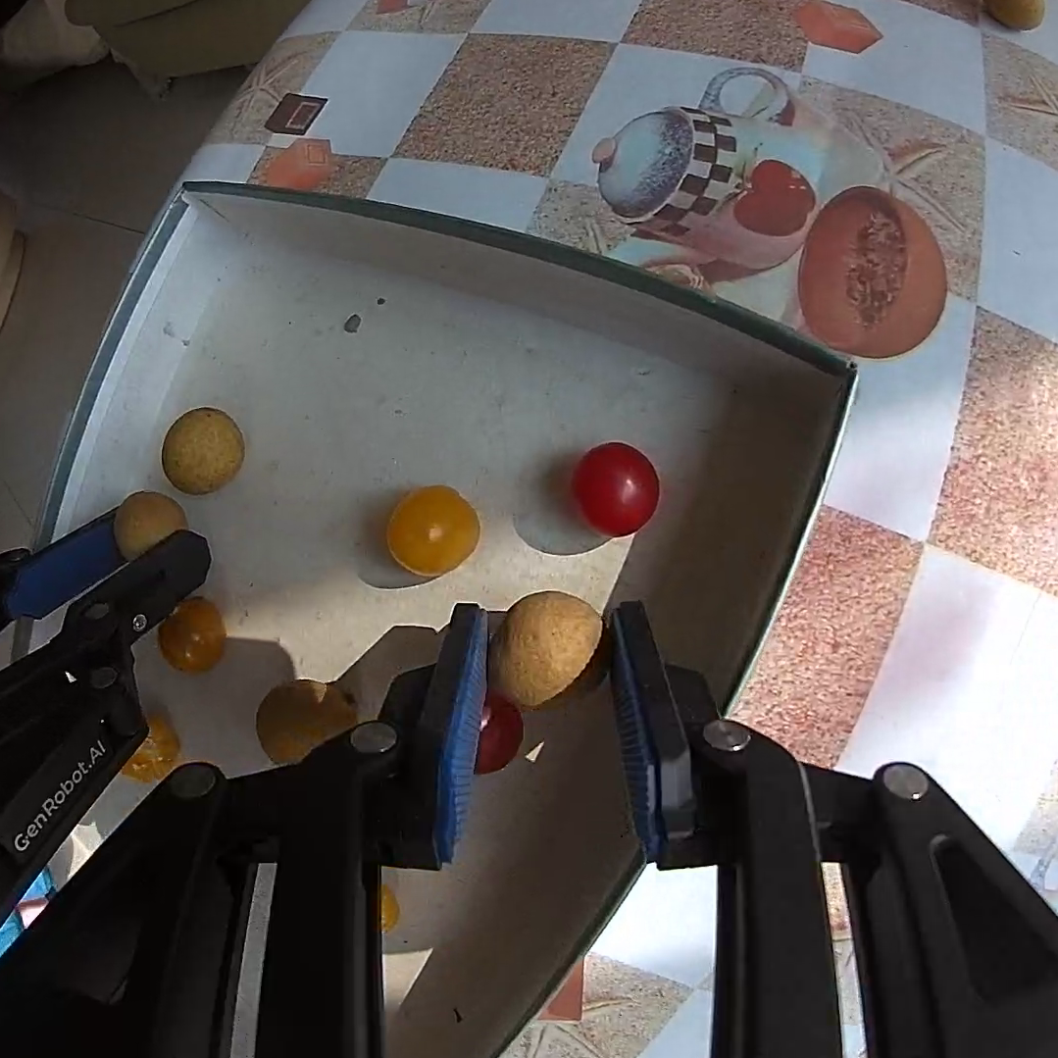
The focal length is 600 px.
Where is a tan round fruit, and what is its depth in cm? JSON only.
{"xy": [203, 445], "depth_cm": 15.1}
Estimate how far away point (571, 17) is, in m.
0.176
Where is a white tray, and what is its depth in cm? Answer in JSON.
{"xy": [497, 352], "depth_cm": 15.5}
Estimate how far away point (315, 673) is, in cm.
15.2
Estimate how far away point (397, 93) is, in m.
0.189
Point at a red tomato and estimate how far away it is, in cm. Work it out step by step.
Pixel: (611, 480)
Opposite edges: (596, 447), (637, 530)
Size in pixels = √((637 − 596)² + (530 − 447)²) = 93 px
Real size ≈ 2.0 cm
Distance from the camera = focal length × real size / size in pixels = 600 × 2.0 / 93 = 12.9 cm
